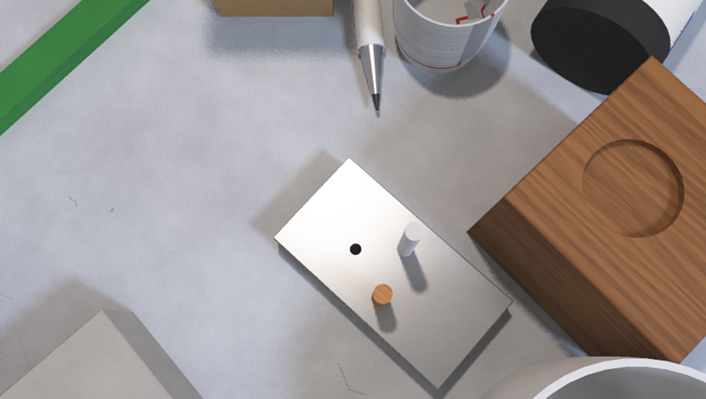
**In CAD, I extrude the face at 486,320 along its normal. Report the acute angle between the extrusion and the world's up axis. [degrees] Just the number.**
0

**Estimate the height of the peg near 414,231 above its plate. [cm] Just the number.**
4.7

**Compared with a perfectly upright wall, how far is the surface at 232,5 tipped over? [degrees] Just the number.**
0

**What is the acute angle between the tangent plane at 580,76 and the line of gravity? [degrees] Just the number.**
0

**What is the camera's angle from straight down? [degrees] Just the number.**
12

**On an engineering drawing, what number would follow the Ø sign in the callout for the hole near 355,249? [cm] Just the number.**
0.5

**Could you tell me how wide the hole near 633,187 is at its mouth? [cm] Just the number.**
3.5

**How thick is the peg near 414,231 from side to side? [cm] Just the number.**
0.7

